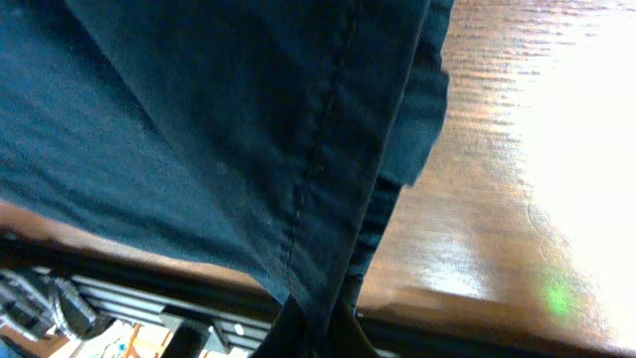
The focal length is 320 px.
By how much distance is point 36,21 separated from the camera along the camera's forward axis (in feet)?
0.415

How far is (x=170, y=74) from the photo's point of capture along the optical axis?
12.5 cm

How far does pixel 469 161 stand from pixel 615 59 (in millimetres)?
49

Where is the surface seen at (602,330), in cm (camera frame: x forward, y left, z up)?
(16.1, -14.4, -7.7)

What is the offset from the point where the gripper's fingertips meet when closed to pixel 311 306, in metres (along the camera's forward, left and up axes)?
(-0.020, 0.001, 0.005)

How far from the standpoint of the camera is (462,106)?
0.360 ft

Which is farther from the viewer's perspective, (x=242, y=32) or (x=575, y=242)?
(x=575, y=242)

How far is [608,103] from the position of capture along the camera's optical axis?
9.7 cm

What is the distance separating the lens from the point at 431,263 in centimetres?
16.3

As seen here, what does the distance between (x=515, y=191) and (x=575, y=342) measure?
115mm

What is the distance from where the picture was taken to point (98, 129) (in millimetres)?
157

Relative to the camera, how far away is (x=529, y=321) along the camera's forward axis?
171 millimetres

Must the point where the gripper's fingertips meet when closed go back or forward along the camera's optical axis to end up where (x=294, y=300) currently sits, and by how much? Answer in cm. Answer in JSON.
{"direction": "back", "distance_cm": 1.8}

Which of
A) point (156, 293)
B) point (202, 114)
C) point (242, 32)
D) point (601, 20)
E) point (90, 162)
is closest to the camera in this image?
point (601, 20)

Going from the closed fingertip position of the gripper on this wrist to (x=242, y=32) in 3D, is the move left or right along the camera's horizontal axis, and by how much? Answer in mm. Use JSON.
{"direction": "left", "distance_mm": 24}

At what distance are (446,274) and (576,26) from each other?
0.120 metres

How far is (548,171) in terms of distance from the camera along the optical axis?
116mm

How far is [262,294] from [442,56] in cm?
19.1

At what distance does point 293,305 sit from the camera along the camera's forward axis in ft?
0.241

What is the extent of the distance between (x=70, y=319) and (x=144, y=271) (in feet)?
0.297

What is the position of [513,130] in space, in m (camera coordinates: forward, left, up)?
(0.110, -0.068, 0.016)

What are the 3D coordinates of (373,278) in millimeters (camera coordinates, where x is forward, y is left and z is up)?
(184, -33, -58)

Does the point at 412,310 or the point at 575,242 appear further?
the point at 412,310

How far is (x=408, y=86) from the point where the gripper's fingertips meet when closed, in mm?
74

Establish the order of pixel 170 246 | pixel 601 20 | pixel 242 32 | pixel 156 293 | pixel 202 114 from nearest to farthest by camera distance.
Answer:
pixel 601 20, pixel 242 32, pixel 202 114, pixel 170 246, pixel 156 293

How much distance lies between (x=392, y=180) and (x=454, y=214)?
3.3 cm

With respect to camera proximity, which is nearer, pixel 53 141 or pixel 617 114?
pixel 617 114
